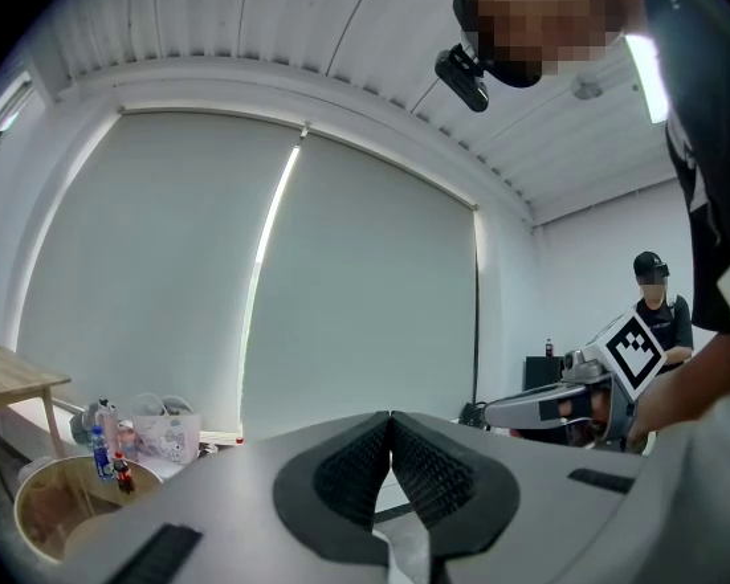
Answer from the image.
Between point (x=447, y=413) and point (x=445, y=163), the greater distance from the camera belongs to point (x=445, y=163).
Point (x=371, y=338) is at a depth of 1.19 m.
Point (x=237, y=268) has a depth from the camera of 1.03 m.
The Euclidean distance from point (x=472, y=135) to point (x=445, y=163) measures 0.38 m.
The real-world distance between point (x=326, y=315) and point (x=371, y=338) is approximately 0.30 m.
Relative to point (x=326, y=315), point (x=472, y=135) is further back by 0.32 m.
